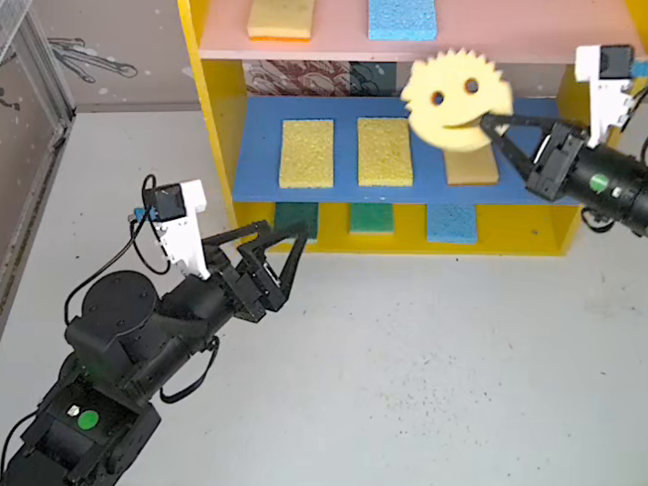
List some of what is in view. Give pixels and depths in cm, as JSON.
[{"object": "yellow sponge", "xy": [384, 149], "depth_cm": 95.8}]
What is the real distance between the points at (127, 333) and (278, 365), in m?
0.456
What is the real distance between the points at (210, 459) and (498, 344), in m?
0.417
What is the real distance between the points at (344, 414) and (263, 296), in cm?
34.7
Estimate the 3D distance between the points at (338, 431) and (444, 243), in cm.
31.8
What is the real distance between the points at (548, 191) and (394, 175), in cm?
36.5
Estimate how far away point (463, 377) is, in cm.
90.5
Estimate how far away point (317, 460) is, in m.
0.839
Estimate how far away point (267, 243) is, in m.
0.606
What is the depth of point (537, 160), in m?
0.605
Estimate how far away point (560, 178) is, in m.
0.569
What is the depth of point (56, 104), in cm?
123.1
